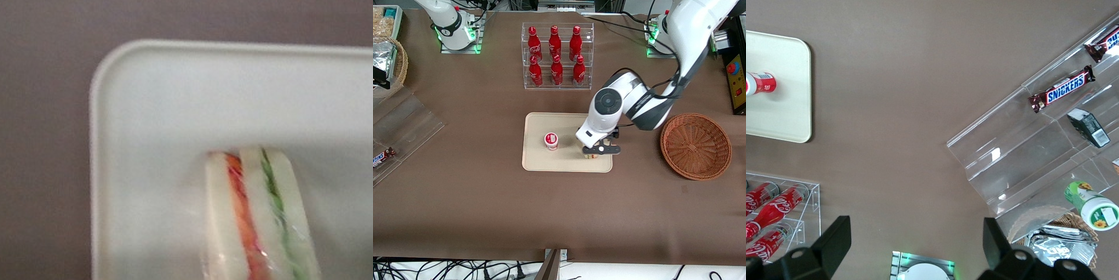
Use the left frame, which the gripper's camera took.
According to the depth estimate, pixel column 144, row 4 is 272 millimeters from the camera.
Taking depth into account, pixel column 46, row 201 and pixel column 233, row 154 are 119 millimeters apart.
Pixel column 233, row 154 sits 275 millimeters from the camera.
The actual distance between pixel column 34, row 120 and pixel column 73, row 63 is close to 42 millimeters.
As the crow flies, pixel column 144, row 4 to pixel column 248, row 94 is 79 millimeters.
